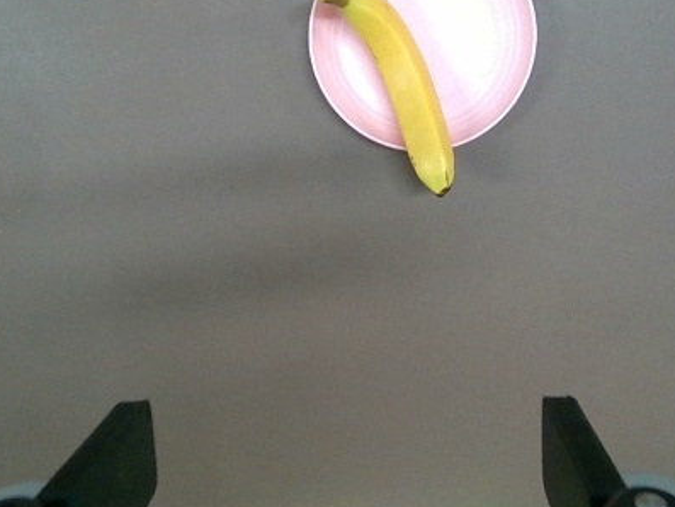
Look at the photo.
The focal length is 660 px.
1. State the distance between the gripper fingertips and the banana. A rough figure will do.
41 cm.
